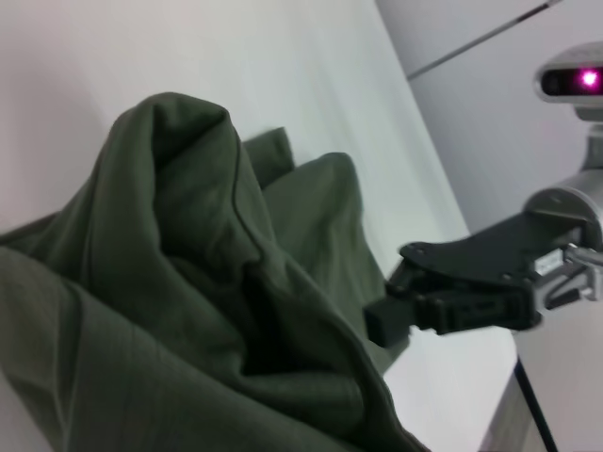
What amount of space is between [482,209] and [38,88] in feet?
2.25

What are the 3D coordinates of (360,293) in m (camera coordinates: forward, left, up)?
(0.494, -0.056, -0.055)

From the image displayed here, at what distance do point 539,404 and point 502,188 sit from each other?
2.36 meters

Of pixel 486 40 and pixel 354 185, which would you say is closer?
pixel 354 185

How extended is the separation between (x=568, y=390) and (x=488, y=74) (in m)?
2.37

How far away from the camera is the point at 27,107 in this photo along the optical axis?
1.038ft

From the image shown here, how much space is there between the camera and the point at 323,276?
1.455 feet

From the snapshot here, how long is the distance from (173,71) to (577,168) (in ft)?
1.95

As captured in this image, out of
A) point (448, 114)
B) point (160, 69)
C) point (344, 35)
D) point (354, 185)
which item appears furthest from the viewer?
point (448, 114)

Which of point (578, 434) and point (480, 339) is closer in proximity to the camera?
point (480, 339)

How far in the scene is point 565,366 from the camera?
2696 mm

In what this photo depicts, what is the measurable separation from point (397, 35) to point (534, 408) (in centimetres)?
257.9

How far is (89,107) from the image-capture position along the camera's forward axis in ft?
1.15

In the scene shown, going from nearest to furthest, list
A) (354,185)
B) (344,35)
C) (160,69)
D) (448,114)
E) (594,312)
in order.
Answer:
(160,69) → (354,185) → (344,35) → (448,114) → (594,312)

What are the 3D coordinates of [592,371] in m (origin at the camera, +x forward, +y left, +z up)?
(2.633, -1.348, -0.644)

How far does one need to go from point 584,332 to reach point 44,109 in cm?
274.4

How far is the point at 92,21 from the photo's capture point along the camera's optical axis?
14.82 inches

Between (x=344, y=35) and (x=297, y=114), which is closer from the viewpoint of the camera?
(x=297, y=114)

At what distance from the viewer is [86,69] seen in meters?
0.36

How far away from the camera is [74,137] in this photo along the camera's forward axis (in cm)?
33.5

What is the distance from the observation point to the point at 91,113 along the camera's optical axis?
0.35m

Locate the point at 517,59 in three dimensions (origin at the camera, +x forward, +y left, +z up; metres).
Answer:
(0.784, -0.301, 0.231)

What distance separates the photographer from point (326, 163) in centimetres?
50.5
